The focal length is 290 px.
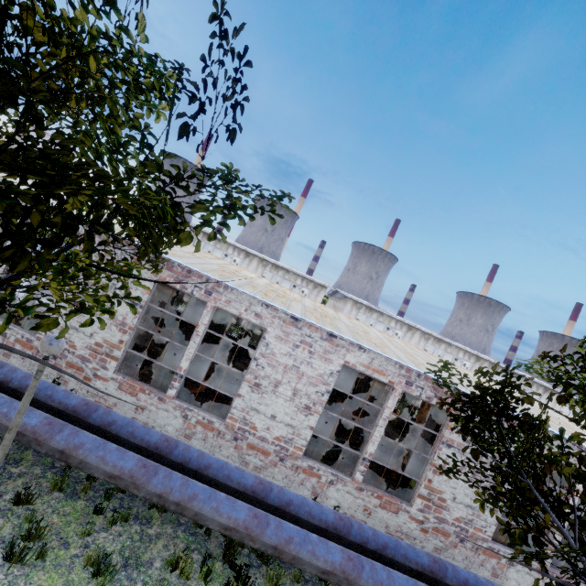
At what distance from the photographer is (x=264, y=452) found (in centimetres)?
889

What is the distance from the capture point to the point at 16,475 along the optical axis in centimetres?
581

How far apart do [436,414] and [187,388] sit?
9833mm

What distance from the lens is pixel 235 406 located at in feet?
29.2

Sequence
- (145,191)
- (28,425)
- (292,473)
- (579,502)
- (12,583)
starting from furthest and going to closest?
(579,502), (292,473), (28,425), (12,583), (145,191)

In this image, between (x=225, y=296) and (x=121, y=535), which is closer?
(x=121, y=535)

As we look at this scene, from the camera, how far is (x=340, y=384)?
20.0 metres

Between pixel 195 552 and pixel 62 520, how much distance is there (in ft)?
8.35

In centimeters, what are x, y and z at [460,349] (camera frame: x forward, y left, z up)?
(3133, -1787, -602)

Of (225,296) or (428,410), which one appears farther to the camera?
(428,410)

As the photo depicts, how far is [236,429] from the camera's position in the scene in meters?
8.89

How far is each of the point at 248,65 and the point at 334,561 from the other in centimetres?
807

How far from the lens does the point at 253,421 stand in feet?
29.2

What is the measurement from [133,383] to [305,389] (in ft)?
17.1

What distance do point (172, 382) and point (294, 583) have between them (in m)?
5.71

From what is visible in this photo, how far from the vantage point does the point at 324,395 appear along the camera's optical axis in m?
8.93

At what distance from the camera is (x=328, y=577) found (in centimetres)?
555

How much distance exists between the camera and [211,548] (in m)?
6.11

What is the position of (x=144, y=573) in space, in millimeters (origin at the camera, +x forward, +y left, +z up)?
(5129, 2605, -4913)

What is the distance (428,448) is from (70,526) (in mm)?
19938

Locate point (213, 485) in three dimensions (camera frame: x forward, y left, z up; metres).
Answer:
(6.58, 1.78, -4.33)

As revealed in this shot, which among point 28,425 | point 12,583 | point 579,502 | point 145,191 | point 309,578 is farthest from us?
point 579,502

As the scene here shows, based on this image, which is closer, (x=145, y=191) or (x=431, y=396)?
(x=145, y=191)
